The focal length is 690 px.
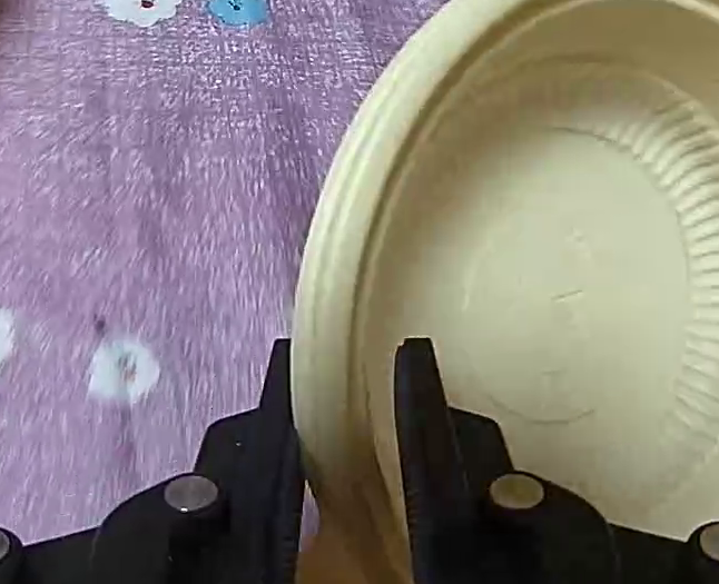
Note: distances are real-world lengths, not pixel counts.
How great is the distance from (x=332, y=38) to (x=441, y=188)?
0.384 ft

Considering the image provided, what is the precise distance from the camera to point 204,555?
0.257ft

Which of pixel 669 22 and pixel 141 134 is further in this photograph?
pixel 141 134

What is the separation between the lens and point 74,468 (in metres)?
0.158

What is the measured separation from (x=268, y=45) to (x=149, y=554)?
18.0cm

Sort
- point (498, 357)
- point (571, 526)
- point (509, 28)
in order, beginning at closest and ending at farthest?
1. point (571, 526)
2. point (509, 28)
3. point (498, 357)

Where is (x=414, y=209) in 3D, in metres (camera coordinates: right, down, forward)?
(0.010, -0.015, 0.123)

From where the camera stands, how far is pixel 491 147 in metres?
0.131

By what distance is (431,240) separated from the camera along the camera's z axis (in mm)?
129

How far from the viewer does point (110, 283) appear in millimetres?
177

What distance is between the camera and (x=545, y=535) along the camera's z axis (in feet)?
0.243

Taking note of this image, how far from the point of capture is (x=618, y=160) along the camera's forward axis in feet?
0.482

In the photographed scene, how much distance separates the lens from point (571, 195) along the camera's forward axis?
145mm

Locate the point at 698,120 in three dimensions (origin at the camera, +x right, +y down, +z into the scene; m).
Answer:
(0.081, -0.038, 0.145)

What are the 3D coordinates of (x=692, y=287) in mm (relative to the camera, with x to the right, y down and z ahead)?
(85, 1, 160)

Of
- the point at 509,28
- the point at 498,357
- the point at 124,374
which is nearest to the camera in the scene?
the point at 509,28

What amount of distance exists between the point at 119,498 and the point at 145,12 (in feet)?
0.502

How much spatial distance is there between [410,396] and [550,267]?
6.1 centimetres

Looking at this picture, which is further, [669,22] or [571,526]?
[669,22]

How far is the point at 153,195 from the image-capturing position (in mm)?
188

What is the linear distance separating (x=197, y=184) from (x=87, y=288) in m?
0.045

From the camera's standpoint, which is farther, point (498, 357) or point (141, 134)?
point (141, 134)

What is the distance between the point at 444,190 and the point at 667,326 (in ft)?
0.246
